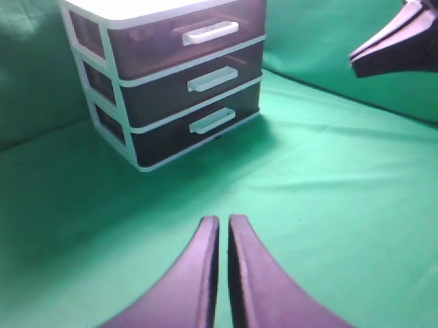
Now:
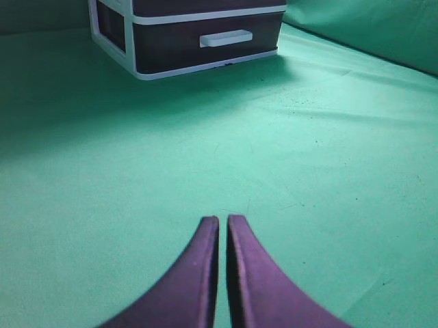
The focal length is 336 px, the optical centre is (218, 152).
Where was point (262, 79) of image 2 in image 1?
[248, 150]
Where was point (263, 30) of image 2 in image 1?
[243, 102]
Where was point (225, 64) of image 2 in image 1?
[214, 138]
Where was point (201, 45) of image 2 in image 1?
[191, 130]
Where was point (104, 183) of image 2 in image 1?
[127, 302]
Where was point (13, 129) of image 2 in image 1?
[46, 255]
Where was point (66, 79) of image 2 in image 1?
[79, 186]
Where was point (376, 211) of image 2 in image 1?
[351, 293]
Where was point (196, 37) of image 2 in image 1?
[186, 126]
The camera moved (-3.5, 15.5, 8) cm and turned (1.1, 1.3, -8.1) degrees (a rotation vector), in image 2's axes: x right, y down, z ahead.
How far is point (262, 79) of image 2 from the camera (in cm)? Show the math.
Same point in image 1: (248, 150)
Lens distortion: small
Without the rotation = (248, 150) rotated by (-1.1, -1.3, 8.1) degrees = (240, 160)
Parallax in y = 160 − 79 = 81 px
Pixels from centre = 160 − 152 = 8 px
Depth = (focal length × move down − pixels from centre × move ahead) / parallax = (336 × 15.5 − 8 × 8) / 81 = (5208 − 64) / 81 = 5144 / 81 = 63.5 cm
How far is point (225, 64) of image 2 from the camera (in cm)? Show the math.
Same point in image 1: (214, 138)
Lens distortion: small
Without the rotation = (214, 138) rotated by (-1.1, -1.3, 8.1) degrees = (208, 143)
Parallax in y = 143 − 64 = 79 px
Pixels from centre = 143 − 152 = -9 px
Depth = (focal length × move down − pixels from centre × move ahead) / parallax = (336 × 15.5 − (-9) × 8) / 79 = (5208 − (-72)) / 79 = 5280 / 79 = 66.8 cm
